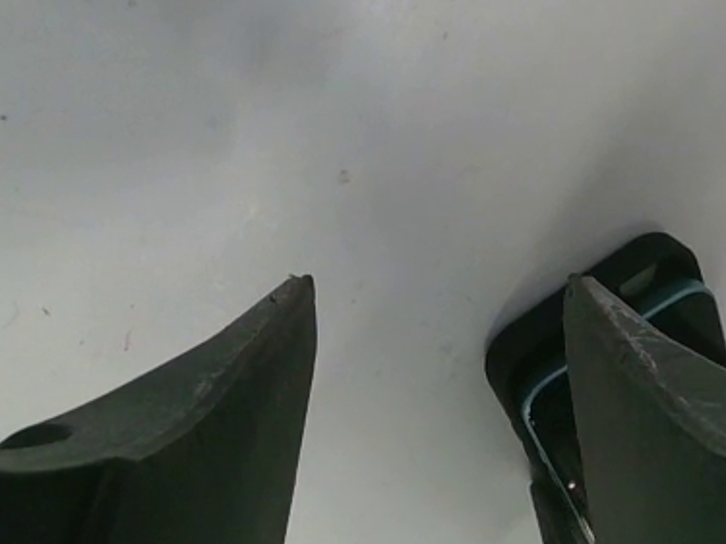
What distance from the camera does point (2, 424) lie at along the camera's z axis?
0.188 metres

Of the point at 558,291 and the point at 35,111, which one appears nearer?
the point at 35,111

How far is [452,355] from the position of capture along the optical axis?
0.226m

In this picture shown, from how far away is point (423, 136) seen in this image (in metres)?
0.185

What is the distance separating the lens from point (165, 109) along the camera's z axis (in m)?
0.162

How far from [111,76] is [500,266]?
0.114m

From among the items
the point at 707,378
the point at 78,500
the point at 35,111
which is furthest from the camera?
the point at 35,111

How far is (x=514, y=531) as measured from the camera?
27.5cm

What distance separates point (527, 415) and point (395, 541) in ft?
0.218

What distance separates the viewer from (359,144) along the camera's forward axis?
0.594ft

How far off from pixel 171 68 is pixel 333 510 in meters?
0.144

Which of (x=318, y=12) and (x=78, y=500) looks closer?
(x=78, y=500)

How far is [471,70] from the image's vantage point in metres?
0.180

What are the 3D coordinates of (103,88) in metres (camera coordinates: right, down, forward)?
(-0.052, -0.038, 0.156)

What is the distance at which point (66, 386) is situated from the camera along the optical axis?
0.188 meters

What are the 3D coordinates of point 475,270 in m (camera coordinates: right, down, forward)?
(0.032, -0.001, 0.212)

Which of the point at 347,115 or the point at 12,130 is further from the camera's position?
the point at 347,115

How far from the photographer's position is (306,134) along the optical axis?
0.575 ft

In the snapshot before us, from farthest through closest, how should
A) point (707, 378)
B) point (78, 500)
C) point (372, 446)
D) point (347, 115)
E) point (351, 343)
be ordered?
point (372, 446) > point (351, 343) > point (347, 115) > point (707, 378) > point (78, 500)

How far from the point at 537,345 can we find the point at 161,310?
10.5 cm

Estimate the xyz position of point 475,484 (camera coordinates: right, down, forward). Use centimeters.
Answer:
(3.8, 7.0, 25.6)

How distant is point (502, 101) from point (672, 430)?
12.4cm
